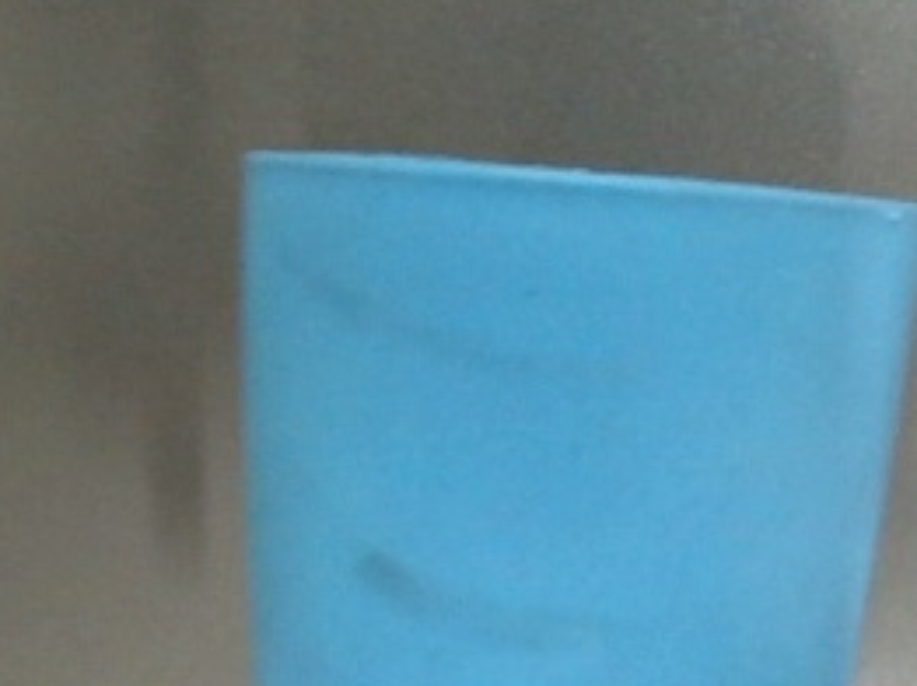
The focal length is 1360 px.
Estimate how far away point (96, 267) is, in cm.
19.7
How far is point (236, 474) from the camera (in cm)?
19.5
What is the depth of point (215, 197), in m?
0.195
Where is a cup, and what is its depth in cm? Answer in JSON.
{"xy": [565, 568], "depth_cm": 14.5}
